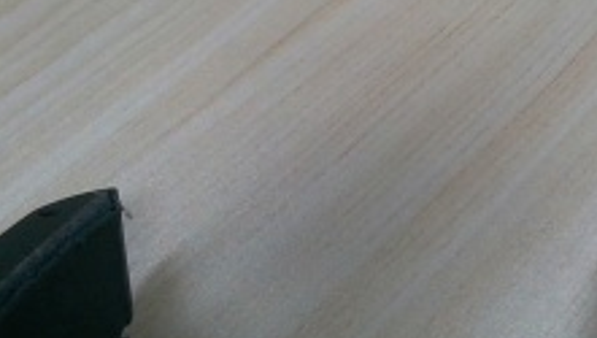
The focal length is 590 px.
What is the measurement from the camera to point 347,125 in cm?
12.2

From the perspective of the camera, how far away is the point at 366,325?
103 millimetres

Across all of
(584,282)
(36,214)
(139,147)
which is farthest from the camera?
(139,147)

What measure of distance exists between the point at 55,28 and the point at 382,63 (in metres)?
0.075

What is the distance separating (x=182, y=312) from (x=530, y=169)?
72 mm

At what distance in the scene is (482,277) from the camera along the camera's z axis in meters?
0.105

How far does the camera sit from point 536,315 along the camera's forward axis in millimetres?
101

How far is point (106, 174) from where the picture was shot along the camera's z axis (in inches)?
4.79

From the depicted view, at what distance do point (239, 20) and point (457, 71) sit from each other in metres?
0.051

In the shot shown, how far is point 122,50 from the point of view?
0.136 m

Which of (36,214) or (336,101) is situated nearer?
(36,214)

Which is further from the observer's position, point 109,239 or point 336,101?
point 336,101

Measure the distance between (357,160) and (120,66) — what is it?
0.057 metres

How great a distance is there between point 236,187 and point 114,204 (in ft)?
0.113

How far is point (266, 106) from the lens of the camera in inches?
4.94

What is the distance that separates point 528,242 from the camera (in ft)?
0.351

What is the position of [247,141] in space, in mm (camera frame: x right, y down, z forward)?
(-10, -6, 122)

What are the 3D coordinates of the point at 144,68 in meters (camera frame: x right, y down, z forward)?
(-0.033, -0.022, 0.133)

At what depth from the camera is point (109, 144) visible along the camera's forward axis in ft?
0.410

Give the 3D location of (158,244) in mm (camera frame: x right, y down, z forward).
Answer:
(-26, 14, 114)

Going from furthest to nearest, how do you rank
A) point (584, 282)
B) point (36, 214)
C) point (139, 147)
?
point (139, 147)
point (584, 282)
point (36, 214)
